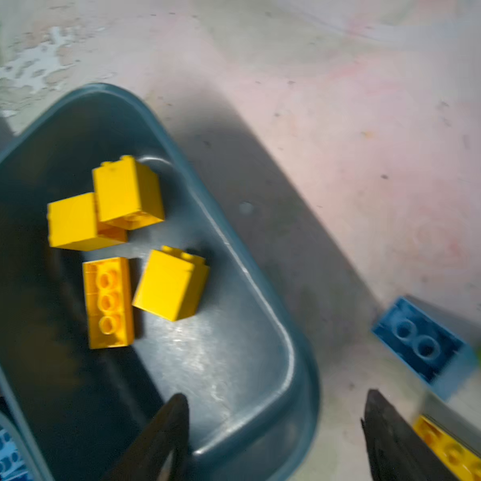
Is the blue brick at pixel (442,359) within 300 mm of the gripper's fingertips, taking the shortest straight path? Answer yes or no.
yes
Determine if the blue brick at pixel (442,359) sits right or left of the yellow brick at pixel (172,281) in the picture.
right
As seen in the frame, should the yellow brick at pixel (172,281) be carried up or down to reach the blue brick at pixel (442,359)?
down
